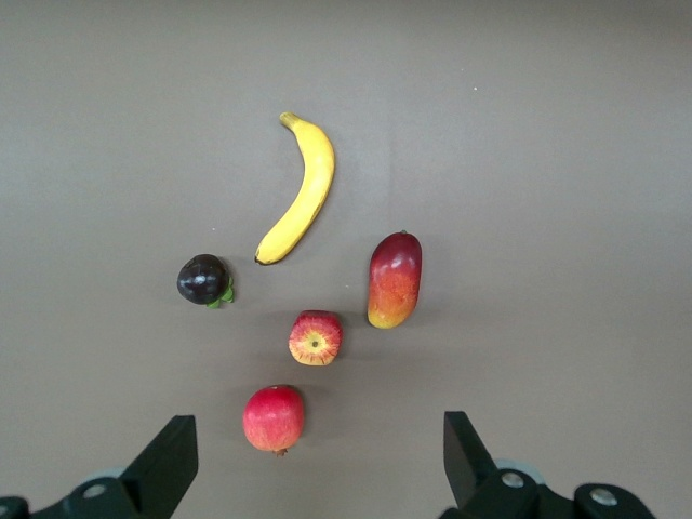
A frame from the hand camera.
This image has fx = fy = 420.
After going 20 cm forward, am I still short of the apple at pixel (316,338)? Return a boolean. True
Find the red pomegranate and give the pixel. (273,417)
Locate a banana and estimate the distance from the camera (cm). (301,194), 51 cm
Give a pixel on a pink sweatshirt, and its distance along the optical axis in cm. I can't answer that: there isn't a pink sweatshirt in the photo.
